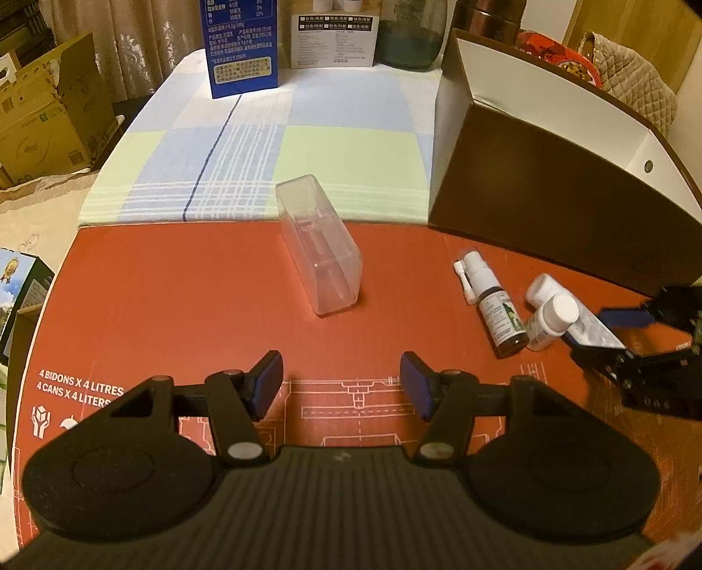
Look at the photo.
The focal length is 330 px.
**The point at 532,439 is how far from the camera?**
5.7 cm

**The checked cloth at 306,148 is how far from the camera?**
31.5 cm

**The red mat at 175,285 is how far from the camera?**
22.4 cm

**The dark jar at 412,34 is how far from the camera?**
39.4 cm

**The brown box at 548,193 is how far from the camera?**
20.3 cm

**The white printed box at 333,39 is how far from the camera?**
38.8 cm

